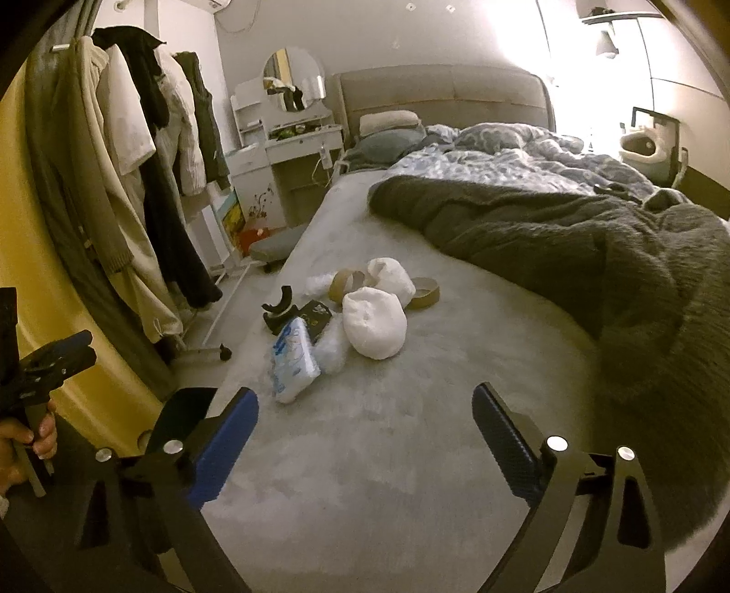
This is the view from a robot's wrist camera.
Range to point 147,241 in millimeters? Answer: 567
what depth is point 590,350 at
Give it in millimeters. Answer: 222
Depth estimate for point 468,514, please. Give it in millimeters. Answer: 147
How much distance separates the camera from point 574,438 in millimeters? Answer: 164
